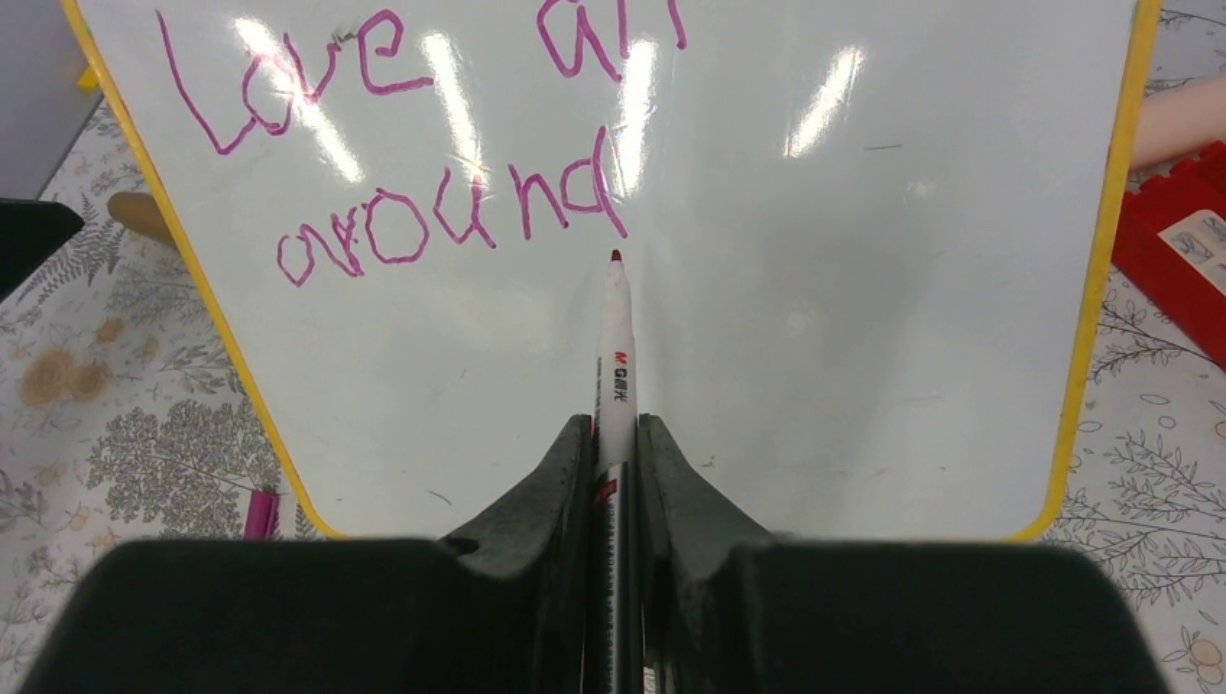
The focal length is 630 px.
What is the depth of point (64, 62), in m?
0.587
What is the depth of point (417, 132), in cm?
22.2
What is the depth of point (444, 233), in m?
0.238
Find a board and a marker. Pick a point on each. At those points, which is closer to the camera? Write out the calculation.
Board: at (827, 158), depth ≈ 20.3 cm
Marker: at (615, 516), depth ≈ 11.3 cm
Compare the depths: 11.3 < 20.3
Answer: marker
